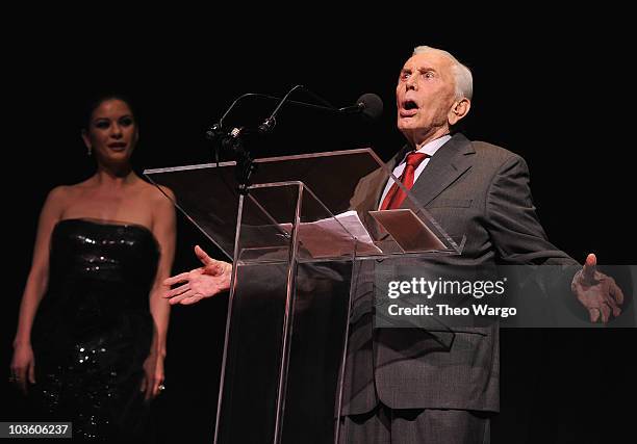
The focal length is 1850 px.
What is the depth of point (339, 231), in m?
4.14
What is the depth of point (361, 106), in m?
4.57
